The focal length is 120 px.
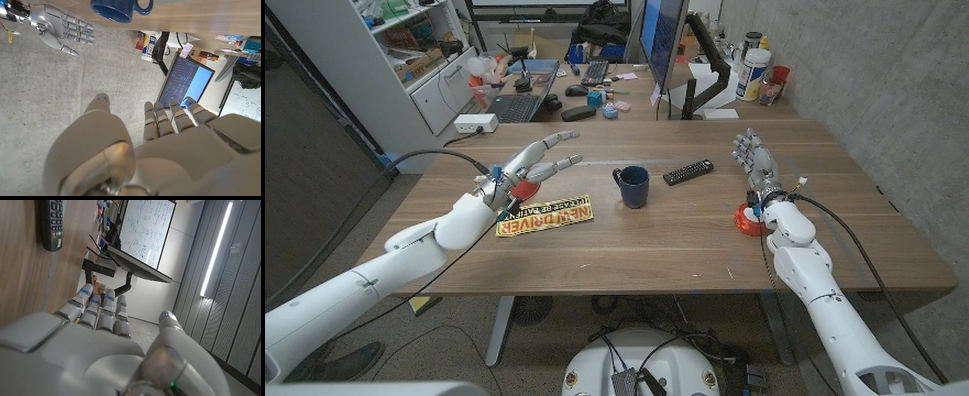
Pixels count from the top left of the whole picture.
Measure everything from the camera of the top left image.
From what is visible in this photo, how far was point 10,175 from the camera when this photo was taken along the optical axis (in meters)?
0.938

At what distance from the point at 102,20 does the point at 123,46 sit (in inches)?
14.82

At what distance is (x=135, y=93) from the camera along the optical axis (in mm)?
1525

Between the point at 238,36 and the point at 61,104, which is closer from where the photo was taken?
the point at 238,36

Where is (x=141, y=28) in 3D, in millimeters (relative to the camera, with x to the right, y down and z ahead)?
(72, -387, 751)

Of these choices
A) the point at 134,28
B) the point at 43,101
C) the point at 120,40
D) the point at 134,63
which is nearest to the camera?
the point at 134,28

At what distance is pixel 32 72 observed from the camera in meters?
0.836

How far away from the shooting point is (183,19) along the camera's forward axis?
44.5 cm

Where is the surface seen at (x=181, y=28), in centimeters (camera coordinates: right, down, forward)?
(23.5, -29.1, 54.2)

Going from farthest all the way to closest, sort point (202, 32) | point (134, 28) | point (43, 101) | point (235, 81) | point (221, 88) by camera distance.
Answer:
point (221, 88) → point (235, 81) → point (43, 101) → point (134, 28) → point (202, 32)

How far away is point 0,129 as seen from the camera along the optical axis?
2.703 ft

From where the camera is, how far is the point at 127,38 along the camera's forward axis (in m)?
1.203

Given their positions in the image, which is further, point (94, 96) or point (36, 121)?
point (94, 96)

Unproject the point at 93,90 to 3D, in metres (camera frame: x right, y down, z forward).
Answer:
(-0.327, -0.058, 1.147)

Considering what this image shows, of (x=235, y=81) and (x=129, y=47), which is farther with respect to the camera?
(x=235, y=81)

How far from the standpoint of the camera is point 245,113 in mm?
1433

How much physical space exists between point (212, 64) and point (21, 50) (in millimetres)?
2207

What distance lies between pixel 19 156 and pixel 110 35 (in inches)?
42.53

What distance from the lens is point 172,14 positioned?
1.424 feet

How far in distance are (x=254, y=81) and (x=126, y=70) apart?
1.364 m

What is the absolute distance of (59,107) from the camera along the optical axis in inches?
39.71

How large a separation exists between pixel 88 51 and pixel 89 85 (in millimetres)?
255

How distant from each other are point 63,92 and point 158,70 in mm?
1185
